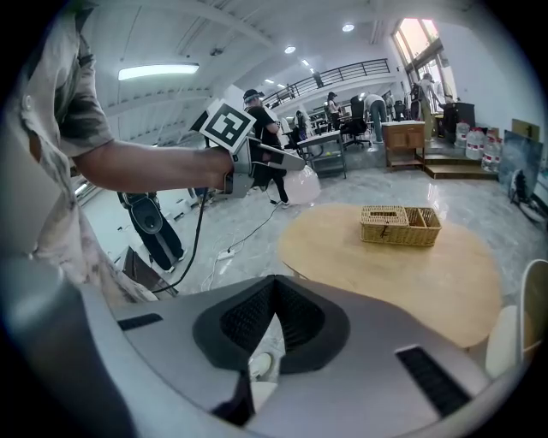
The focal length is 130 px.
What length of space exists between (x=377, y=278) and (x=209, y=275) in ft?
5.41

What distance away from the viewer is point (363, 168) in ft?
7.47

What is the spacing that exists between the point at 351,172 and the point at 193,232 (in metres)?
3.69

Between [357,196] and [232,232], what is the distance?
1.98 m

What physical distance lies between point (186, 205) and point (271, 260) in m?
5.17

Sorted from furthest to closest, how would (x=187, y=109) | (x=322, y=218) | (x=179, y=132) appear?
1. (x=179, y=132)
2. (x=187, y=109)
3. (x=322, y=218)

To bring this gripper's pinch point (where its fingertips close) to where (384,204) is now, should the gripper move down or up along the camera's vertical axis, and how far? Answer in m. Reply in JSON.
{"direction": "up", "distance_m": 0.155}

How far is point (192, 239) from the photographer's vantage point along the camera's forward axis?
2439 mm

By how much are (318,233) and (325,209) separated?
0.690ft

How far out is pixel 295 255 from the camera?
59.3cm

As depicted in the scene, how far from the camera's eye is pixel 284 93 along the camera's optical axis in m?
6.57

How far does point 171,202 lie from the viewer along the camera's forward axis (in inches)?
177.54

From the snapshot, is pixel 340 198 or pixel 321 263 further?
pixel 340 198

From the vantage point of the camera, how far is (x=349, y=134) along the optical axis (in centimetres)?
279.7

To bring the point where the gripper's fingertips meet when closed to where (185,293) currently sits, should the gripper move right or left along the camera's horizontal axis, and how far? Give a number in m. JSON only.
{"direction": "left", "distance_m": 1.093}

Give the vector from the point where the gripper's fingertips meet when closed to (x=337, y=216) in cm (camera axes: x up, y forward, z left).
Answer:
(3.5, 58.4, -35.3)

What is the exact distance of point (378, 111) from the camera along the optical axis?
1.98 meters

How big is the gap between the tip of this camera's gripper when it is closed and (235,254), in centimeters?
161.1

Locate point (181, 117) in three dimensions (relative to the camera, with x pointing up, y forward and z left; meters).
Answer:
(3.143, 3.082, 3.112)

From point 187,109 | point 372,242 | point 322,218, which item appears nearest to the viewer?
point 372,242

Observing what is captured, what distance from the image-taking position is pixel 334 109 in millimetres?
3399

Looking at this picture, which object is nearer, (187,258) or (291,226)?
(291,226)

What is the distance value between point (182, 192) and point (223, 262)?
5.16m

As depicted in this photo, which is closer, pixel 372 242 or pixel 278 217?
pixel 372 242

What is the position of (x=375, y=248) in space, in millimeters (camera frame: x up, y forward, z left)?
(-143, 446, -406)

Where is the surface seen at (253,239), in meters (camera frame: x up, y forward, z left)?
(-0.341, 1.695, 0.299)

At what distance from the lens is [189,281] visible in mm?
1388
